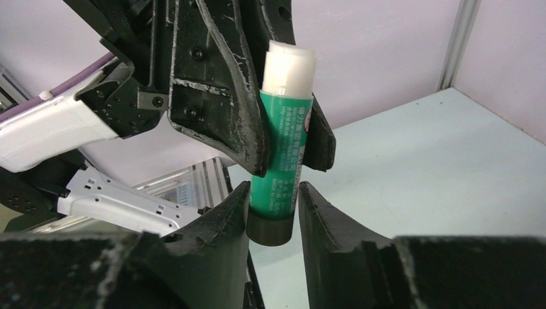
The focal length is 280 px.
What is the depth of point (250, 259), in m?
0.551
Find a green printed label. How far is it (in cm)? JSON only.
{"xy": [273, 189], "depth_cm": 10.1}
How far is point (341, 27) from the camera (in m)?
0.638
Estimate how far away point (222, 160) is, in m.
0.772
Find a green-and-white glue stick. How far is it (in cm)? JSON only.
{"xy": [290, 60], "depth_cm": 8.8}
